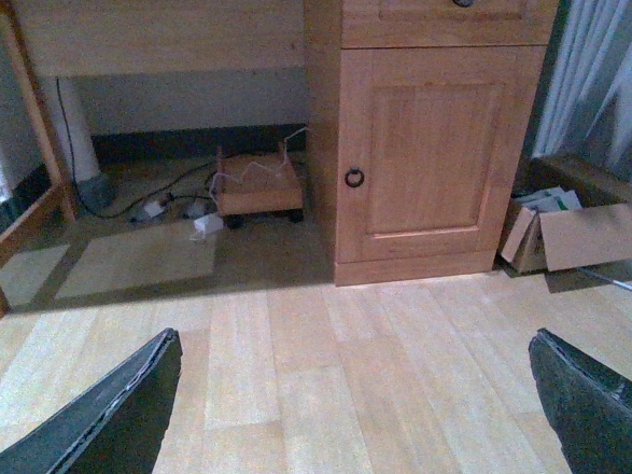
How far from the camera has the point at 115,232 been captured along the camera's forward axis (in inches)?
50.99

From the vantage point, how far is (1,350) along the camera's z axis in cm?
86.2

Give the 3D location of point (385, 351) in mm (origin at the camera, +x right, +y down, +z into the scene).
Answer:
(139, 229, 847)

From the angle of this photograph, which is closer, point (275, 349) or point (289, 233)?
point (275, 349)

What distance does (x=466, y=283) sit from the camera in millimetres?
1034

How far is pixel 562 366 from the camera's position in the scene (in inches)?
3.40

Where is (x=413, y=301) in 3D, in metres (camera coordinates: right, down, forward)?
(0.225, 0.148, 0.981)

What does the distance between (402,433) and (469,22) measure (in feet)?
2.465

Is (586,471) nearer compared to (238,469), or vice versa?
(586,471)

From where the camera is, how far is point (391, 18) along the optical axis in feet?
2.597

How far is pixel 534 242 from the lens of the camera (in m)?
1.002

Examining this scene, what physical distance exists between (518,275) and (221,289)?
732 millimetres

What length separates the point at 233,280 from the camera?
106.6 centimetres

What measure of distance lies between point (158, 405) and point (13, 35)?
1364mm

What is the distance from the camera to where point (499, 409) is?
0.724 m

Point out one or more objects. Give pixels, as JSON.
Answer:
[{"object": "cardboard box", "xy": [575, 237]}]

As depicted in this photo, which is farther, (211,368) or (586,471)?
(211,368)

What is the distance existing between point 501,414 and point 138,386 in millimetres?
775
